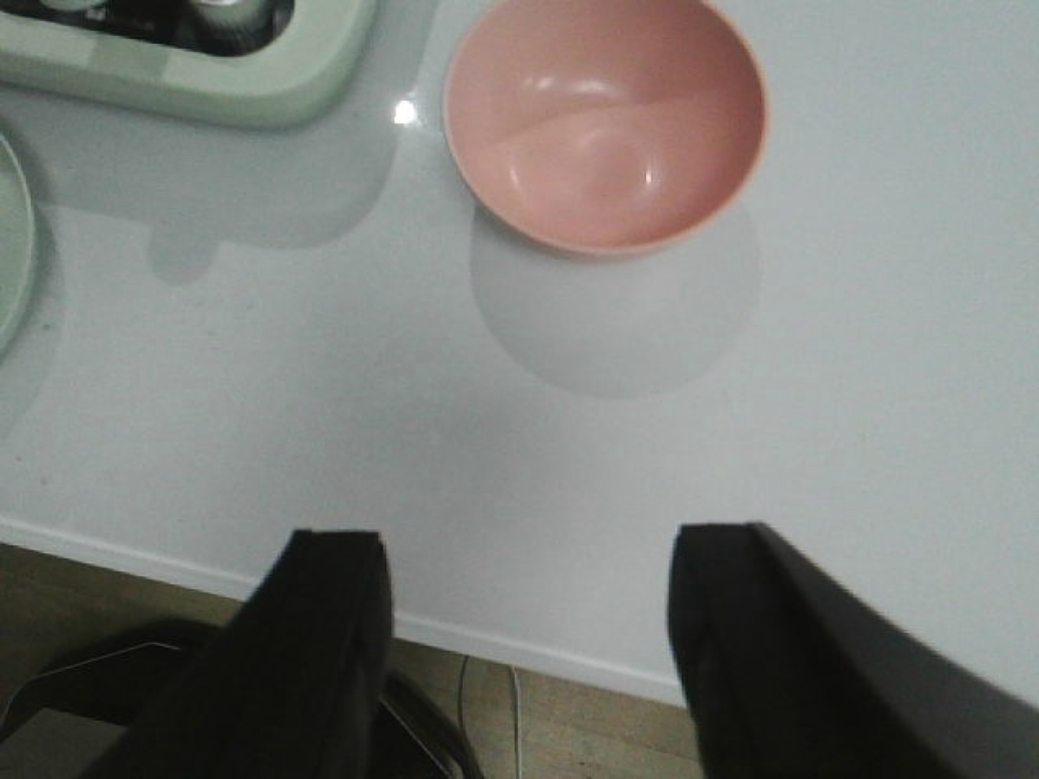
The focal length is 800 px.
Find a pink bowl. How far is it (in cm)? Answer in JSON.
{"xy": [604, 120], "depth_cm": 38.4}
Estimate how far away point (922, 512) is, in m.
0.351
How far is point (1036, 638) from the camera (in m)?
0.339
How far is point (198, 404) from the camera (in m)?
0.355
